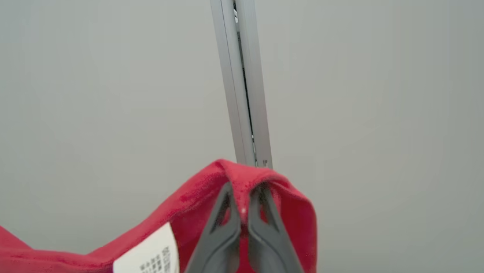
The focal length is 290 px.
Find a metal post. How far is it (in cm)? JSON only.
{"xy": [235, 48], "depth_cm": 52.6}
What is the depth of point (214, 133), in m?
0.568
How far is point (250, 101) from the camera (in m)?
0.547
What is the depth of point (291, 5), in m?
0.483
